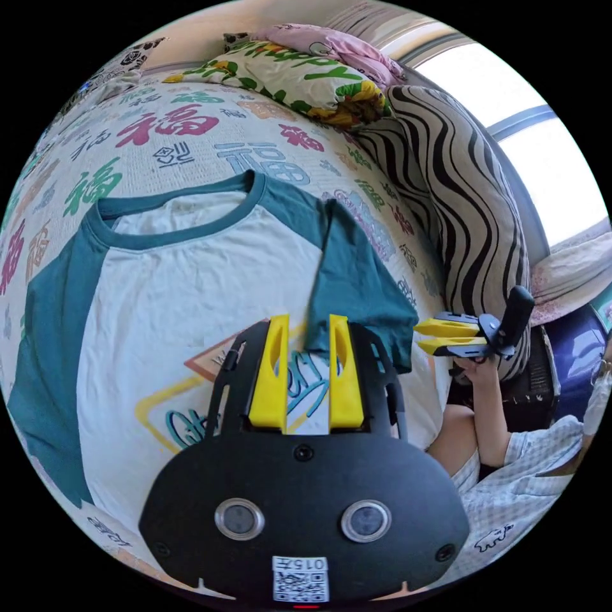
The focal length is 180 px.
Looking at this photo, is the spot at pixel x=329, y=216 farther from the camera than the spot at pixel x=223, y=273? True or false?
true
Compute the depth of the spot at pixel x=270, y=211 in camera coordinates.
about 0.240 m
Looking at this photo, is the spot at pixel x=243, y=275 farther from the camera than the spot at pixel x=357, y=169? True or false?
false
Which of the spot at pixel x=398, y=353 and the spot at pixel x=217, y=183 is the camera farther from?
the spot at pixel x=398, y=353
